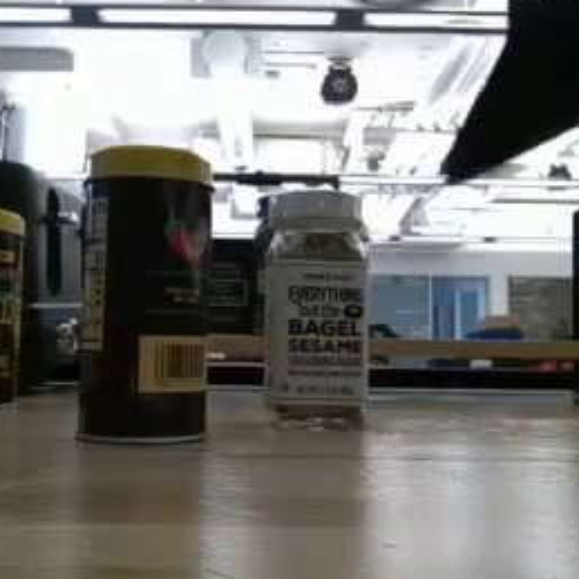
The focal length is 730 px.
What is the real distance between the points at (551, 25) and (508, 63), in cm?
2.7
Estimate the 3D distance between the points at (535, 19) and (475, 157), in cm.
5.4
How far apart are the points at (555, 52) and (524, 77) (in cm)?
1.3
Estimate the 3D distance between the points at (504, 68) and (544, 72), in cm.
1.4
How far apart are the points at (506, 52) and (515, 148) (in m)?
0.034
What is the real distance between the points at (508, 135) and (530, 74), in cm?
2.2
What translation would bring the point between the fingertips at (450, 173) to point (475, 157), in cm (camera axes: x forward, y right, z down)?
-1.5, 0.6, -0.4
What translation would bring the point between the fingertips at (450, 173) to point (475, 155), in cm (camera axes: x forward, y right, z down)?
-1.5, 0.6, -0.5
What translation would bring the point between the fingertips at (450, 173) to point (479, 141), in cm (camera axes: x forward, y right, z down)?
-1.8, 0.6, -0.9
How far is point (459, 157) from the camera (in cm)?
28.2
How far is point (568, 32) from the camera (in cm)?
22.9
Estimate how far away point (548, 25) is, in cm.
23.1
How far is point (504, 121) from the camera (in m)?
0.265
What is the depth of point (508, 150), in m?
0.268
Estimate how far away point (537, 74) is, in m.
0.256
